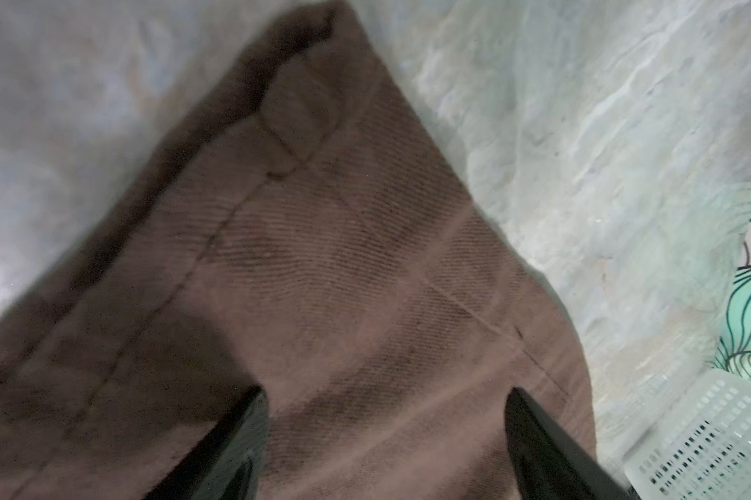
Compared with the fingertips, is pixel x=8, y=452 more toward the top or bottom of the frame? Pixel x=8, y=452 is closer to the bottom edge than the fingertips.
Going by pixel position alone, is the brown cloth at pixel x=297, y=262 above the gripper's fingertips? Yes.
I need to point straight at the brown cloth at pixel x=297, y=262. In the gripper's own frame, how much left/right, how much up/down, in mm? To center the brown cloth at pixel x=297, y=262 on the tool axis, the gripper moves 20 mm to the left and 42 mm up.
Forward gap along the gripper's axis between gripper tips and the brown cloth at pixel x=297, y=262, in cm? 0.5 cm from the fingertips.
